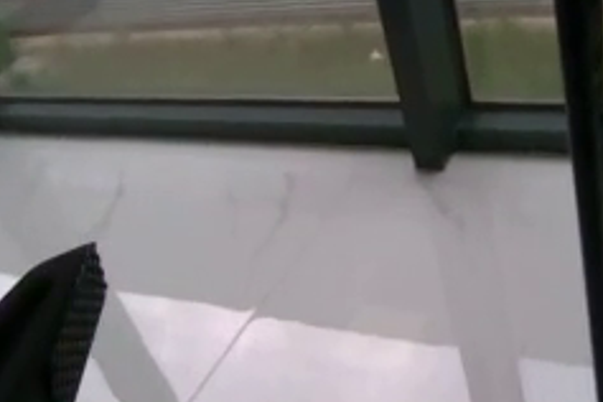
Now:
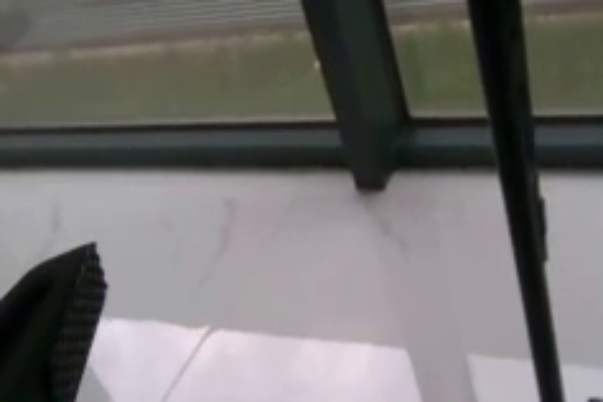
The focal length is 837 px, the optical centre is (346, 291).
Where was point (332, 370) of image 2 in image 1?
[383, 343]
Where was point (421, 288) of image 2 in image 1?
[474, 270]
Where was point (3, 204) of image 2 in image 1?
[69, 174]
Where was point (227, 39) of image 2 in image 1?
[294, 22]
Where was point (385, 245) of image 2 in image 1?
[441, 225]
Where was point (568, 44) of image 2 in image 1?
out of view
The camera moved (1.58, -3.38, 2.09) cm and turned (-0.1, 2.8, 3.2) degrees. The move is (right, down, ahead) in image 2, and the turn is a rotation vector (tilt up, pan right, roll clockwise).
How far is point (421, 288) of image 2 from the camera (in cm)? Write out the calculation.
Match in image 1: (474, 270)
Lens distortion: small
Without the rotation = (474, 270) rotated by (0.1, -2.8, -3.2) degrees = (431, 263)
Parallax in y = 263 - 288 = -25 px
Pixels from centre = 263 - 291 = -28 px
Depth = (focal length * move down - pixels from centre * move ahead) / parallax = (837 * (-3.38) - (-28) * 2.09) / (-25) = (-2829.06 - (-58.52)) / (-25) = -2770.54 / (-25) = 110.8 cm
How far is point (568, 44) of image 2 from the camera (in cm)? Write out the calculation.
Match in image 1: out of view, so can't triangulate
Depth ≈ 124.5 cm
